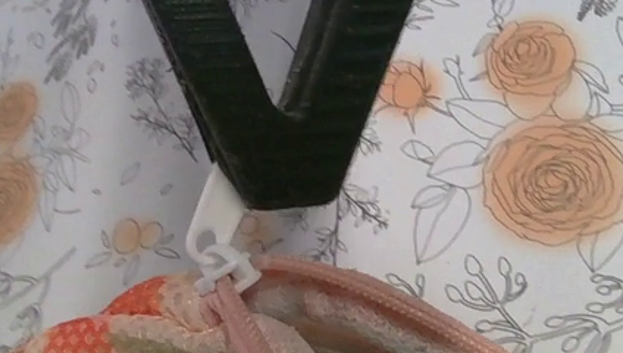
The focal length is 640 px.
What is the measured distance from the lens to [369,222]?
0.196 meters

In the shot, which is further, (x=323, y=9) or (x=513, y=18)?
(x=513, y=18)

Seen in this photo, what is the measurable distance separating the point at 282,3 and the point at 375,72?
0.150 meters

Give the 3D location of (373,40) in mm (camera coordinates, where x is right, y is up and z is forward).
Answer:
(9, 20, 96)

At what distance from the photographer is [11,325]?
0.727ft

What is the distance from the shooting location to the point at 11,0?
0.290 m

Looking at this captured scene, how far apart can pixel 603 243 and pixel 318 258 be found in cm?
8.1

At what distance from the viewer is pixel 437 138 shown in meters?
0.199

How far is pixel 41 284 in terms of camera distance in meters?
0.224

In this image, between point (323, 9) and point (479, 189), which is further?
point (479, 189)

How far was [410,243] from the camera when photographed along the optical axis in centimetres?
18.9

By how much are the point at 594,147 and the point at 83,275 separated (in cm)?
17.1

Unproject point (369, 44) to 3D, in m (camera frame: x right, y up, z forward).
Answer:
(0.009, 0.019, 0.096)

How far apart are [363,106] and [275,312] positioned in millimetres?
38

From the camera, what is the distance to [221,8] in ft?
0.293

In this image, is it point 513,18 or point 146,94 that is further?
point 146,94

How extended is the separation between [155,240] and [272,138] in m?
0.132

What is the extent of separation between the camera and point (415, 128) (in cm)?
20.3

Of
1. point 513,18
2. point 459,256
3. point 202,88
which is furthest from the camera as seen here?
point 513,18

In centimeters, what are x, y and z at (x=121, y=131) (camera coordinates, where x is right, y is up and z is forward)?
(-7.2, 1.7, 23.9)

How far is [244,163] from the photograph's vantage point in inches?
3.83

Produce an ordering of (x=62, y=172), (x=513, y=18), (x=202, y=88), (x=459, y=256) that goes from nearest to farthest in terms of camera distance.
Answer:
1. (x=202, y=88)
2. (x=459, y=256)
3. (x=513, y=18)
4. (x=62, y=172)
